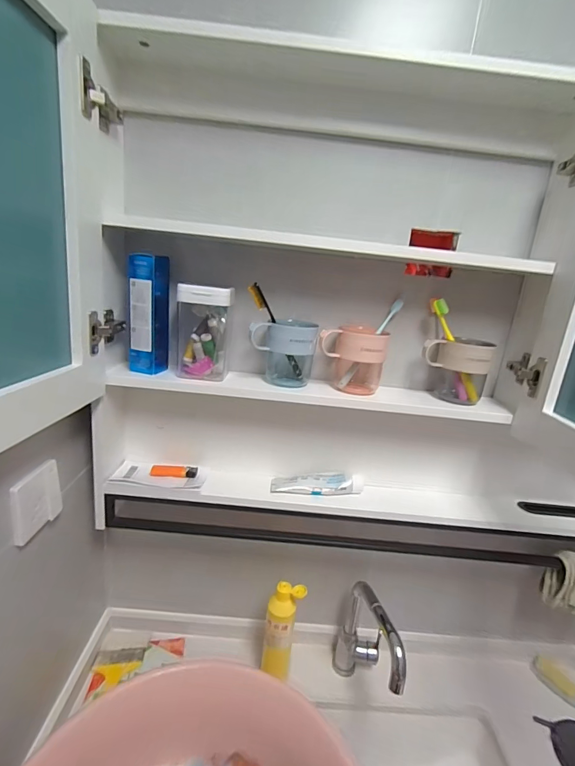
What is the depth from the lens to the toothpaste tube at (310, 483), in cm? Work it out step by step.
Edges: (270, 484), (363, 484)
True span across the line of sight ~ 16.9 cm
Span in the image = 363 - 270 = 93 px
Focal length ~ 380 px
Depth = focal length * true span / span in the image = 380 * 16.9 / 93 = 69.1 cm
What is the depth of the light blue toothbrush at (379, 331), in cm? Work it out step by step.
Edges: (403, 300), (340, 389)
True span across the line of sight ~ 18.6 cm
Span in the image = sqrt((403 - 340)**2 + (389 - 300)**2) = 109 px
Depth = focal length * true span / span in the image = 380 * 18.6 / 109 = 64.8 cm
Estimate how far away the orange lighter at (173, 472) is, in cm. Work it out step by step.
Edges: (149, 470), (198, 472)
True span across the line of sight ~ 8.8 cm
Span in the image = sqrt((198 - 149)**2 + (472 - 470)**2) = 49 px
Depth = focal length * true span / span in the image = 380 * 8.8 / 49 = 68.2 cm
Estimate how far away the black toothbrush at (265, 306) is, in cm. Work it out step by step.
Edges: (252, 284), (299, 380)
True span across the line of sight ~ 17.5 cm
Span in the image = sqrt((299 - 252)**2 + (380 - 284)**2) = 107 px
Depth = focal length * true span / span in the image = 380 * 17.5 / 107 = 62.1 cm
